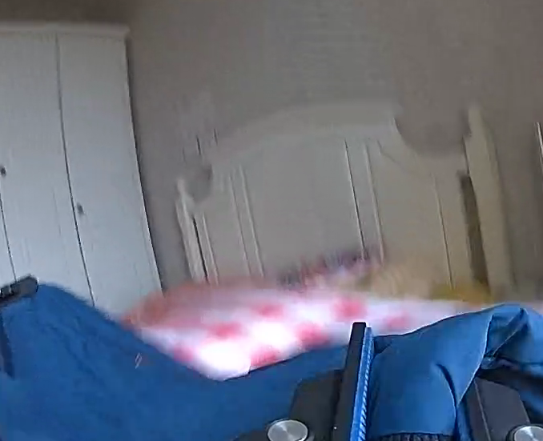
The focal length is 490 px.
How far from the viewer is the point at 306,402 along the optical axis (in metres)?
0.096

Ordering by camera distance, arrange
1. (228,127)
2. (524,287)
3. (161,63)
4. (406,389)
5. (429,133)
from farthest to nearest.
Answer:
(161,63)
(228,127)
(429,133)
(524,287)
(406,389)

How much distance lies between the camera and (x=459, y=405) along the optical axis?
0.092 meters

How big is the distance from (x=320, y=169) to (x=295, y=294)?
2.853 feet

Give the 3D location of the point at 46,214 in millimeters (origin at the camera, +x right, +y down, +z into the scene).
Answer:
(-1158, -29, 2331)

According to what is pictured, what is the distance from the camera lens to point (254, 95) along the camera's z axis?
205.4cm

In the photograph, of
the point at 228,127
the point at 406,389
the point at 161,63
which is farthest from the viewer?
the point at 161,63

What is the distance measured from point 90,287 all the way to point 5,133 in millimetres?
894

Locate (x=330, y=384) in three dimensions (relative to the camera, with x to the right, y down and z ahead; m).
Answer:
(0.012, 0.035, 0.101)

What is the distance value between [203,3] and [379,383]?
2.407 metres

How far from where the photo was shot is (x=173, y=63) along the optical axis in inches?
95.18

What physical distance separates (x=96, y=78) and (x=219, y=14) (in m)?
0.871

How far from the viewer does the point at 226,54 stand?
2140mm

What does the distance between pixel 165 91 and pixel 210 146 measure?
0.473 meters

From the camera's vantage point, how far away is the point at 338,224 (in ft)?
5.907

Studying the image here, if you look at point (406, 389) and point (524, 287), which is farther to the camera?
point (524, 287)

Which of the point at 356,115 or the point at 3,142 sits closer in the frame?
the point at 356,115

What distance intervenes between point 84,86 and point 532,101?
223.9cm

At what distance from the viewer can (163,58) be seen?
2.471m

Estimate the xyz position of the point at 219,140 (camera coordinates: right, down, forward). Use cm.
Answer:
(-23.8, -35.3, 219.0)

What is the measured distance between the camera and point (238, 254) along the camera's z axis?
7.252 feet

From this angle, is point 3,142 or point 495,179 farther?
point 3,142

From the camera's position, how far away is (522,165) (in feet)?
4.389
